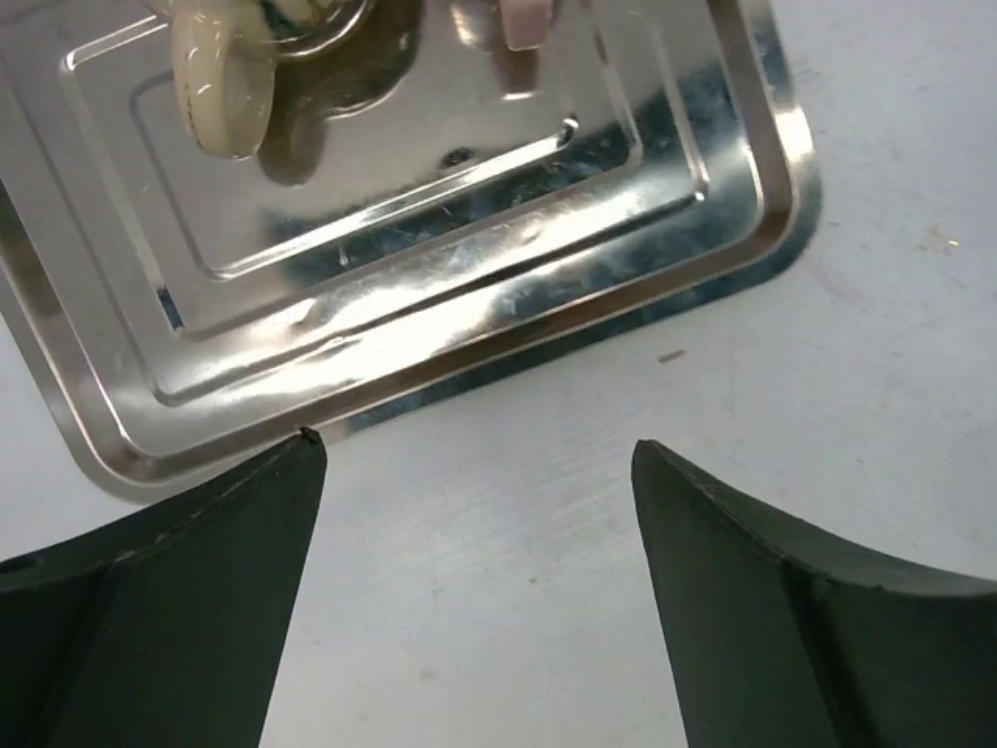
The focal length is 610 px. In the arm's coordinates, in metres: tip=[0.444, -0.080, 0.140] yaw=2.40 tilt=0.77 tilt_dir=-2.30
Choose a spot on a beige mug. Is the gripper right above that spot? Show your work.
Beige mug: at (229, 42)
Where the gripper would land: (493, 386)
Error right in the image ≈ -0.083 m
Error up in the image ≈ 0.120 m
Image right, in the arm's axes = (cos(yaw), sin(yaw)) = (cos(2.40), sin(2.40)) = (-0.737, 0.675)
Image up, in the arm's axes = (-sin(yaw), cos(yaw)) = (-0.675, -0.737)
Move = error right × image right + error up × image up = -0.083 × (-0.737, 0.675) + 0.120 × (-0.675, -0.737) = (-0.020, -0.144) m
Goal = tip + move = (0.444, -0.080) + (-0.020, -0.144) = (0.424, -0.224) m
Length of the move = √((-0.020)² + (-0.144)²) = 0.145 m
Lined up (within 0.02 m)? 0.145 ≥ 0.02, so no
